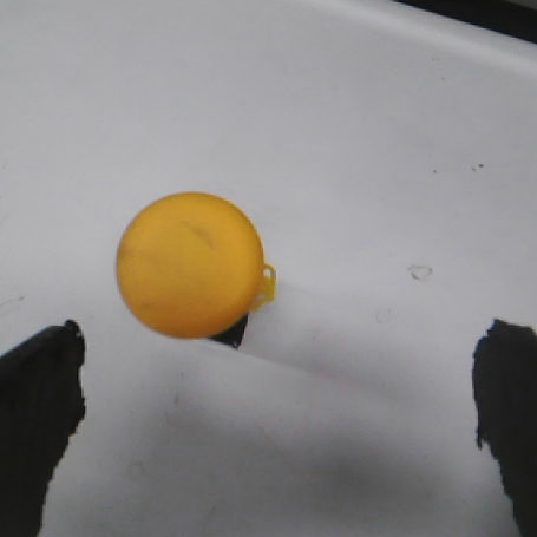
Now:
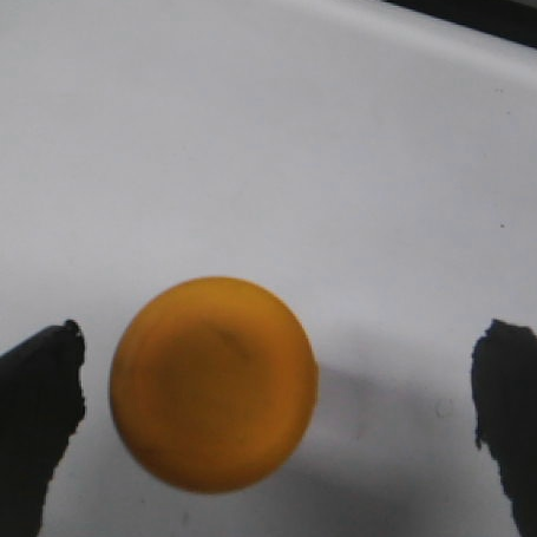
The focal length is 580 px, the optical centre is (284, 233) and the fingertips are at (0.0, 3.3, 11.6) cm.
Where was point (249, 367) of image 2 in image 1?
[214, 252]
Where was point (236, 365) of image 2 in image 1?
[205, 251]
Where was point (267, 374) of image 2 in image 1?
[227, 257]
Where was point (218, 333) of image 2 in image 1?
[192, 228]
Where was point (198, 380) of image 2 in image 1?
[179, 260]
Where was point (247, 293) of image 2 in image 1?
[212, 201]
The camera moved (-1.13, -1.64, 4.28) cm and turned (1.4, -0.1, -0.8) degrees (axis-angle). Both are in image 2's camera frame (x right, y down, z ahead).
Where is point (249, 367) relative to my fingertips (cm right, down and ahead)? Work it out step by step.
Match in image 1: (214, 252)
Lens distortion: small
Corrected for the turn = (214, 252) rotated by (-1.4, 0.1, 0.8) degrees = (215, 265)
Parallax in y = 265 − 367 = -102 px
Pixels from centre = 265 − 233 = 32 px
Depth = (focal length × move down − pixels from centre × move ahead) ÷ parallax = (580 × (-1.64) − 32 × 4.28) ÷ (-102) = (-951.2 − 136.96) ÷ (-102) = -1088.16 ÷ (-102) = 10.7 cm
Right of the camera = (x − centre x) × depth ÷ focal length = (249 − 284) × 10.7 ÷ 580 = -0.6 cm
Down from the camera = (y − centre y) × depth ÷ focal length = (367 − 233) × 10.7 ÷ 580 = 2.5 cm
Offset = (right, down, depth) − fingertips = (-0.6, 2.5, 10.7) − (0.0, 3.3, 11.6) = (-0.6, -0.8, -0.9) cm
Between the fingers? maybe
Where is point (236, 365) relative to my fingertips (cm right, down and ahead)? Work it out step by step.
Match in image 1: (205, 251)
Lens distortion: small
Corrected for the turn = (205, 251) rotated by (-1.4, 0.1, 0.8) degrees = (206, 264)
Parallax in y = 264 − 365 = -101 px
Pixels from centre = 264 − 233 = 31 px
Depth = (focal length × move down − pixels from centre × move ahead) ÷ parallax = (580 × (-1.64) − 31 × 4.28) ÷ (-101) = (-951.2 − 132.68) ÷ (-101) = -1083.88 ÷ (-101) = 10.7 cm
Right of the camera = (x − centre x) × depth ÷ focal length = (236 − 284) × 10.7 ÷ 580 = -0.9 cm
Down from the camera = (y − centre y) × depth ÷ focal length = (365 − 233) × 10.7 ÷ 580 = 2.4 cm
Offset = (right, down, depth) − fingertips = (-0.9, 2.4, 10.7) − (0.0, 3.3, 11.6) = (-0.9, -0.9, -0.9) cm
Between the fingers? maybe
